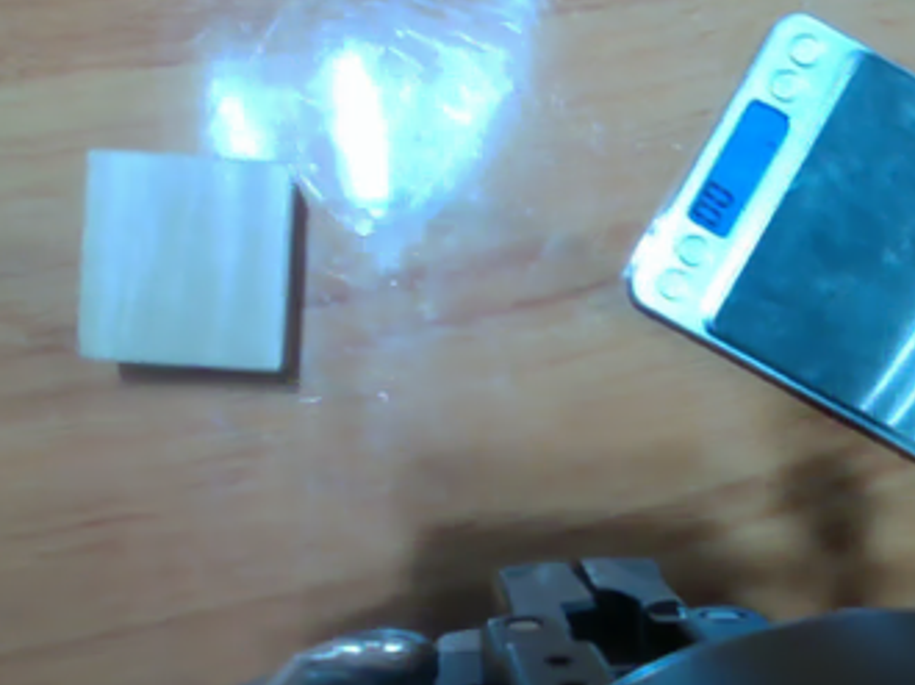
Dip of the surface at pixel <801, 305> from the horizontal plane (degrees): 3
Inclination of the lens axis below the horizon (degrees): 87
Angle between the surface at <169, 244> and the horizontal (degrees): 0
